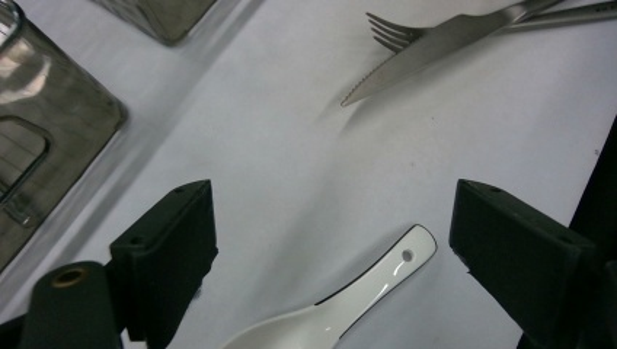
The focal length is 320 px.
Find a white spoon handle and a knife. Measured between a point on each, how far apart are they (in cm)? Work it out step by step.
White spoon handle: pixel (345, 306), depth ~ 15.1 cm
Knife: pixel (466, 28), depth ~ 18.2 cm
Gap in the image plane ~ 16.5 cm
Depth gap = 18.2 - 15.1 = 3.1 cm
Distance = sqrt(gap in the image plane**2 + depth gap**2) = sqrt(16.5**2 + 3.1**2) = 16.8 cm
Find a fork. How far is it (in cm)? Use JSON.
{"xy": [395, 35], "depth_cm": 19.5}
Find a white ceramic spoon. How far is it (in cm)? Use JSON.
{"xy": [309, 329], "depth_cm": 15.2}
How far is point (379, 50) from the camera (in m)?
0.195
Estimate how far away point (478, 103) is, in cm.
18.7
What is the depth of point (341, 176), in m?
0.175
